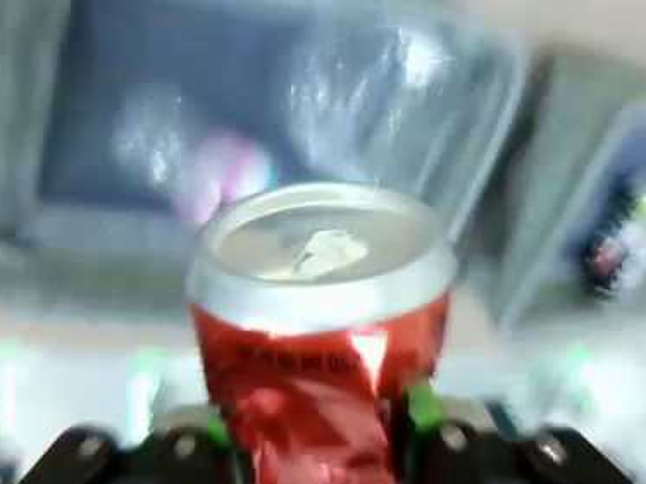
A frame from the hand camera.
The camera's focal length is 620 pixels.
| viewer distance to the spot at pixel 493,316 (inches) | 18 |
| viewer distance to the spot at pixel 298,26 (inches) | 14 |
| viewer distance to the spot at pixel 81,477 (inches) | 4 |
